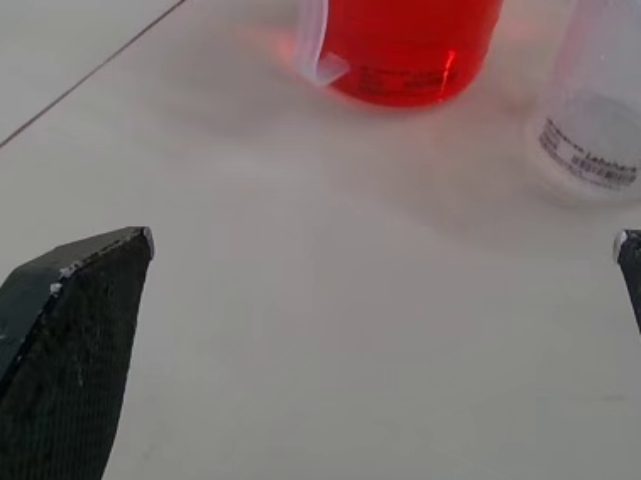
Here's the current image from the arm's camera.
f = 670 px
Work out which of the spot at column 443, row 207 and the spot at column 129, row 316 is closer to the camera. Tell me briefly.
It looks like the spot at column 129, row 316 is nearer.
